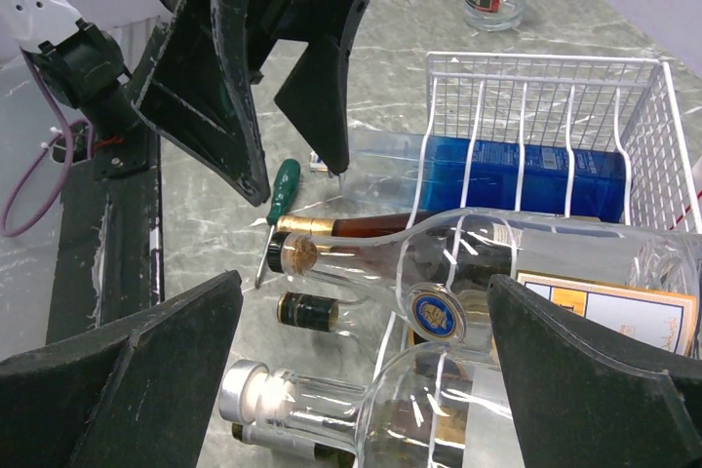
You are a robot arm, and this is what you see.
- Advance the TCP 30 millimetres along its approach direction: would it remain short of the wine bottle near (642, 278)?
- Yes.
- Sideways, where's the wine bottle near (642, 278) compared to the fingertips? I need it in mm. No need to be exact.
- 147 millimetres to the right.
